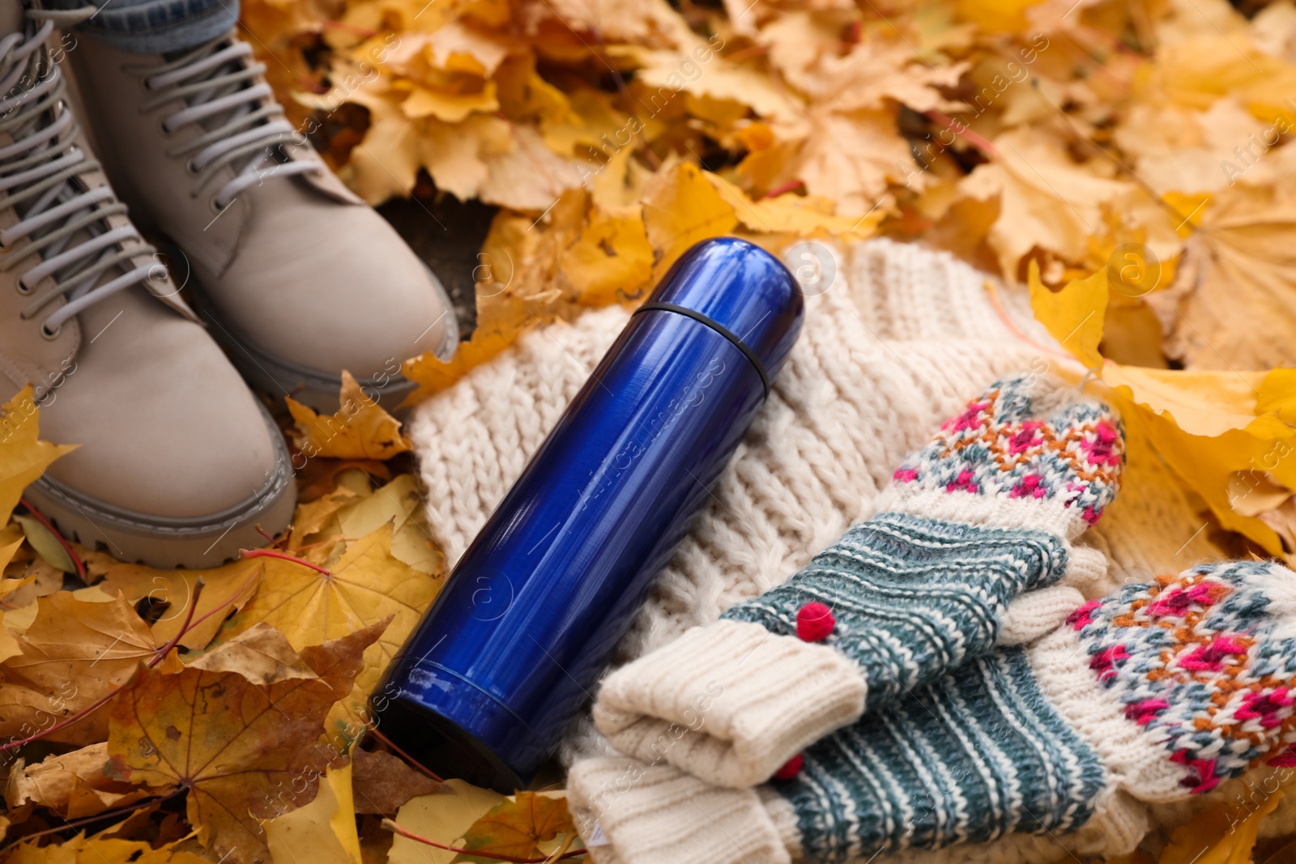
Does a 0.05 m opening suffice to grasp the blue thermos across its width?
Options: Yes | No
No
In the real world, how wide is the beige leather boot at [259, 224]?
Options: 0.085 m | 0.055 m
0.085 m
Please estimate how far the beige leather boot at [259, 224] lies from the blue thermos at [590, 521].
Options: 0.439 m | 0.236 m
0.236 m
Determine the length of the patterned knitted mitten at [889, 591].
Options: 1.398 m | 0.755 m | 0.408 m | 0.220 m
0.220 m
